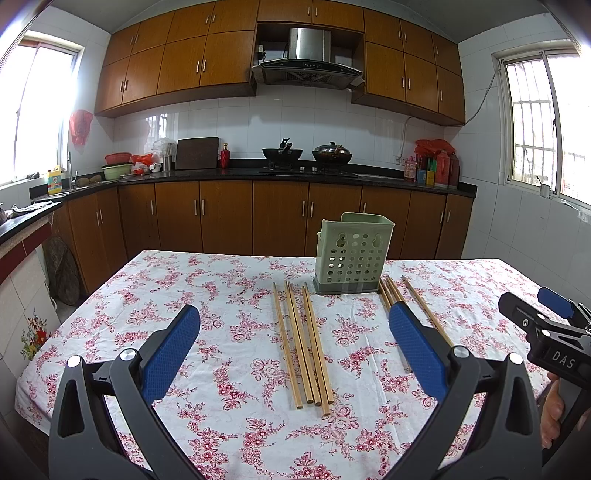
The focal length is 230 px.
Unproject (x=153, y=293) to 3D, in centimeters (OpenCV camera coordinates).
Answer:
(-25.7, 9.7, 34.8)

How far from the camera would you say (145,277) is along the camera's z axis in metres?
0.39

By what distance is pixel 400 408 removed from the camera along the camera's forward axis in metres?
0.18

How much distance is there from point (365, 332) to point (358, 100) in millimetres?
1969

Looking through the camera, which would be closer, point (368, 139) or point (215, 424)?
point (215, 424)

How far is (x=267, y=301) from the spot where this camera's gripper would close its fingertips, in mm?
257

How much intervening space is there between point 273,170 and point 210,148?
0.68 m

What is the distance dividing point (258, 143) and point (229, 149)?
26.3 centimetres

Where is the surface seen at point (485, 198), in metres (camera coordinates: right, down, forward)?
(1.620, -0.356, 1.412)

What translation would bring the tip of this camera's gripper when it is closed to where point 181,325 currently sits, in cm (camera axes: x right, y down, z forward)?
(-5.2, 0.5, -3.9)

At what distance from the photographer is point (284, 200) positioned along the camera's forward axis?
58.49 inches

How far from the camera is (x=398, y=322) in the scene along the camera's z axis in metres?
0.10

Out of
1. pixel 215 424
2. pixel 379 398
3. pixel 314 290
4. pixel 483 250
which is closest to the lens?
pixel 215 424

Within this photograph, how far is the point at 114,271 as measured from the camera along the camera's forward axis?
1356mm

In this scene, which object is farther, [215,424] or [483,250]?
[483,250]

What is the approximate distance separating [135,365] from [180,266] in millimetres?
446

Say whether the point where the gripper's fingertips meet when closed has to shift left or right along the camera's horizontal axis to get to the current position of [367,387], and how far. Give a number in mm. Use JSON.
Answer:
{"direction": "right", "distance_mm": 84}

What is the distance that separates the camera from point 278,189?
1457 millimetres

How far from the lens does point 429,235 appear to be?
1637mm

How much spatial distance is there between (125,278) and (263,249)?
123.2 cm

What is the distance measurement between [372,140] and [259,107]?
3.497 feet

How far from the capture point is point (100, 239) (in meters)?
1.18

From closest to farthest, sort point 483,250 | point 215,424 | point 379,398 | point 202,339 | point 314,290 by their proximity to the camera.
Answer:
point 215,424 → point 379,398 → point 202,339 → point 314,290 → point 483,250

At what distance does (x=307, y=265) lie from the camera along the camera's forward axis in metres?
0.51

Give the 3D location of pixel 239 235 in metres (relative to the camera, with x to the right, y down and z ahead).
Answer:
(-0.382, -0.034, 1.547)

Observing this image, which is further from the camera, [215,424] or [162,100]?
[162,100]

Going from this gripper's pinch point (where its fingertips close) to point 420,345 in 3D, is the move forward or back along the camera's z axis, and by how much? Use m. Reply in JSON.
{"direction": "back", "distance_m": 0.054}
